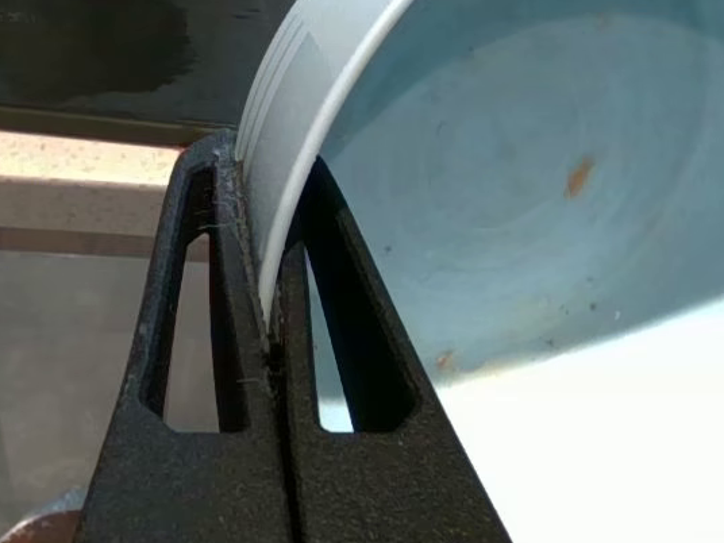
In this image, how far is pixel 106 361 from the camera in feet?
4.135

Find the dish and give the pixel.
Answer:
(659, 154)

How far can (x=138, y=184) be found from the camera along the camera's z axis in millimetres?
402

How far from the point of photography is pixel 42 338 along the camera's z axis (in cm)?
126.1

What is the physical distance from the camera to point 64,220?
0.413 meters

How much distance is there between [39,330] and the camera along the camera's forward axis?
126.9 cm

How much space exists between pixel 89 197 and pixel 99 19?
4.75 inches

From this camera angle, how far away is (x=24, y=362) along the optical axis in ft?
4.037

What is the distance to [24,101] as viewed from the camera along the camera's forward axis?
413mm

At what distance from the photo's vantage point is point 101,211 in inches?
16.16

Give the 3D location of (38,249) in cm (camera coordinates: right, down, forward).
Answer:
(-52.1, -3.3, 135.7)

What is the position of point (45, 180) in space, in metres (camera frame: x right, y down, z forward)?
(-0.148, -0.042, 0.393)
